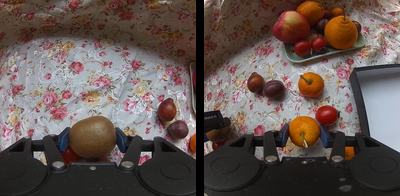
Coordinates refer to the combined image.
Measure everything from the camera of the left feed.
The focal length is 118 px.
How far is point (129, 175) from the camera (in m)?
0.050
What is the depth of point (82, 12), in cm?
17.8
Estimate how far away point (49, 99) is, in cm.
19.1
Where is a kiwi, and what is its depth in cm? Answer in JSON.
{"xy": [92, 136], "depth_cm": 11.7}
